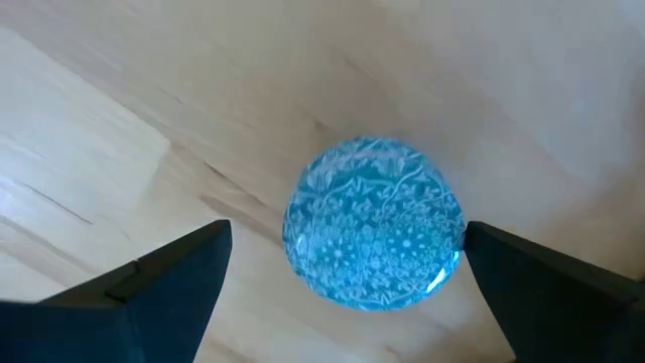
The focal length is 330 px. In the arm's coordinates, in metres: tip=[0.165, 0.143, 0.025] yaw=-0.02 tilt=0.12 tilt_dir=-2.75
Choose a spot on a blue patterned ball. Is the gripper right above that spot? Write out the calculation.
Blue patterned ball: at (375, 222)
Spot straight below the gripper: (352, 235)
Error right in the image ≈ 0.007 m
Error up in the image ≈ 0.008 m
Image right, in the arm's axes = (cos(yaw), sin(yaw)) = (cos(-0.02), sin(-0.02)) = (1.000, -0.020)
Image up, in the arm's axes = (-sin(yaw), cos(yaw)) = (0.020, 1.000)
Move = error right * image right + error up * image up = 0.007 * (1.000, -0.020) + 0.008 * (0.020, 1.000) = (0.007, 0.008) m
Goal = tip + move = (0.165, 0.143) + (0.007, 0.008) = (0.172, 0.151) m
Length of the move = sqrt(0.007^2 + 0.008^2) = 0.011 m
Lined up (within 0.02 m)? 0.011 < 0.02, so yes
